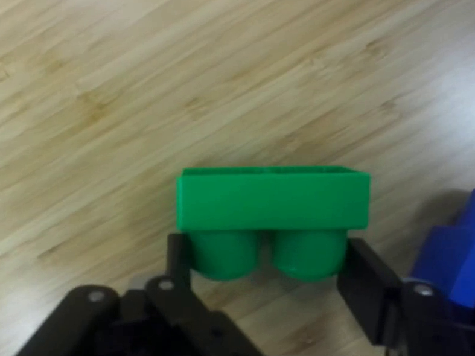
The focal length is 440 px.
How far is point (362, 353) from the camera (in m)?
0.175
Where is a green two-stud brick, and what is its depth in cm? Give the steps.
Location: (299, 204)
Endpoints: (177, 223), (367, 223)
Span in the image = 367 − 177 = 190 px
Real span ≈ 5.8 cm
Distance = focal length × real span ÷ span in the image = 440 × 5.8 ÷ 190 = 13.4 cm
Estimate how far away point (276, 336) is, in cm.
17.6
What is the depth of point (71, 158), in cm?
17.5
